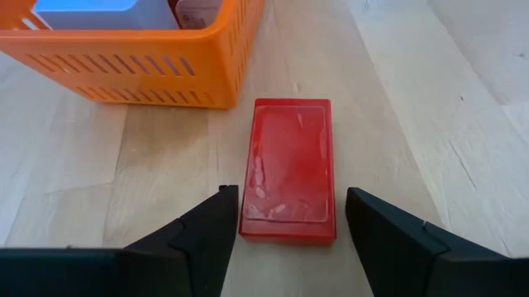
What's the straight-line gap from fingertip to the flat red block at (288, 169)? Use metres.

0.013 metres

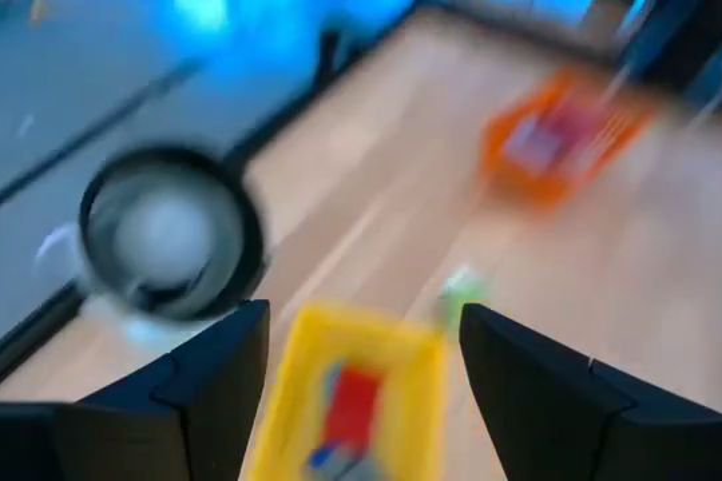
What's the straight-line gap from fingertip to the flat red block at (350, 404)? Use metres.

0.236 metres

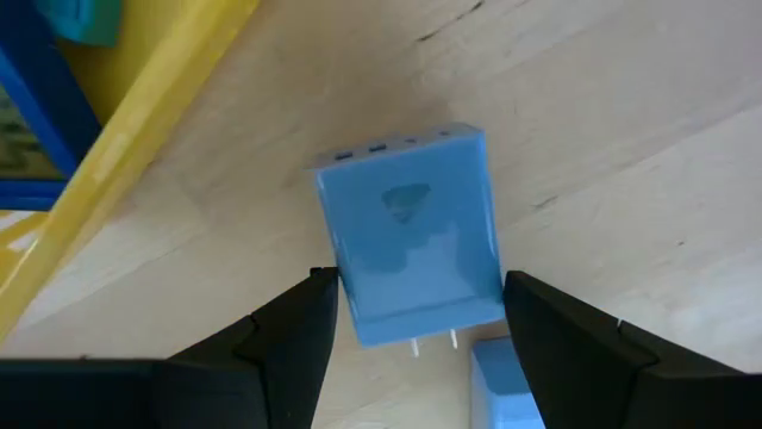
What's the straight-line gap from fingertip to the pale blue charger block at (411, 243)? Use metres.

0.013 metres

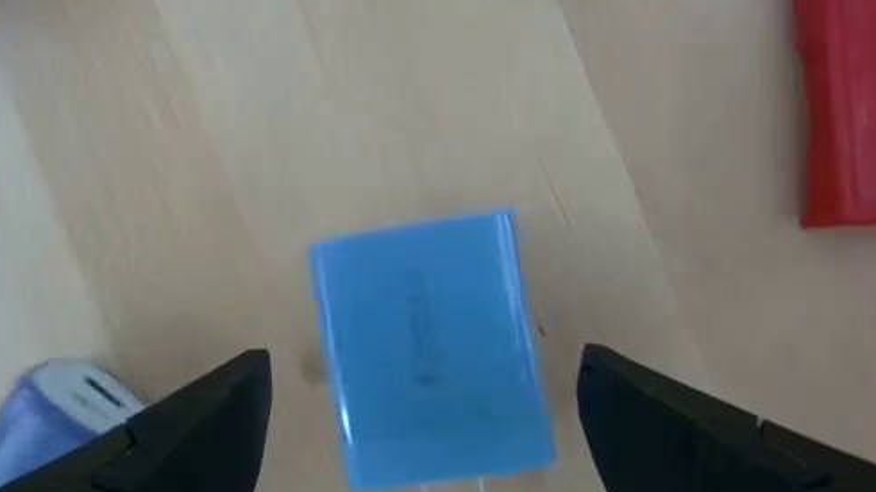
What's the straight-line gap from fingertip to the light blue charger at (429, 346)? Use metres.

0.007 metres

